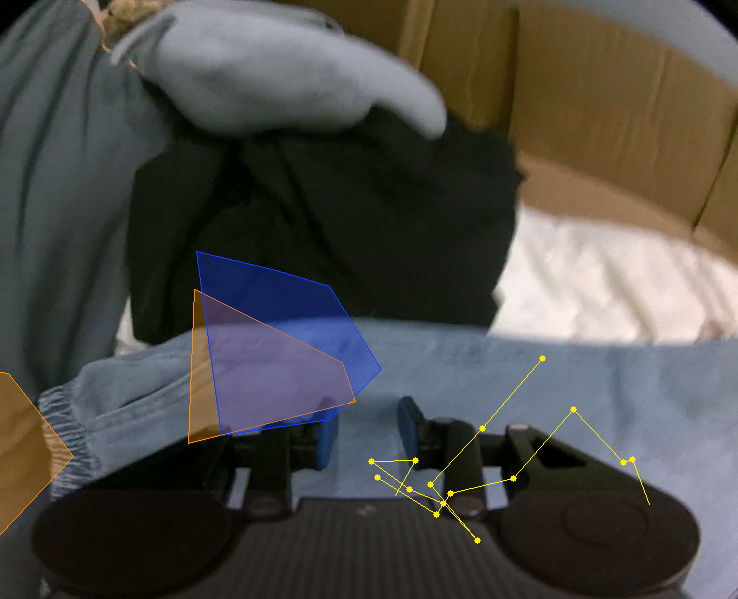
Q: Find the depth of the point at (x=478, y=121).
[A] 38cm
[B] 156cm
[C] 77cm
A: A
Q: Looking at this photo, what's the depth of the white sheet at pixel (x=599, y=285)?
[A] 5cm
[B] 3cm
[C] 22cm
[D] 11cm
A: C
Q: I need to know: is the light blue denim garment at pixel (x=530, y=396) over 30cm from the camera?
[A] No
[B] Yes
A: A
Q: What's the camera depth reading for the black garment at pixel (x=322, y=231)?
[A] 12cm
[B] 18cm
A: B
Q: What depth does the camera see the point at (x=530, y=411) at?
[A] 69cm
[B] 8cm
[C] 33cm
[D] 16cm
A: D
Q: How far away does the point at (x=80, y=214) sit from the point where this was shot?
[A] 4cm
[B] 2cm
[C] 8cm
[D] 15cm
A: D
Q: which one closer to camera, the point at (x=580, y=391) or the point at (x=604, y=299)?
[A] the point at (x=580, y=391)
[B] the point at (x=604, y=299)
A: A
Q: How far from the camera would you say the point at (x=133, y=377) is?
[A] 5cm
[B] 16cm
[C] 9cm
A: B
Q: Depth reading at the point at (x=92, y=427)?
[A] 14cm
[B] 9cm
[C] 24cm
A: A
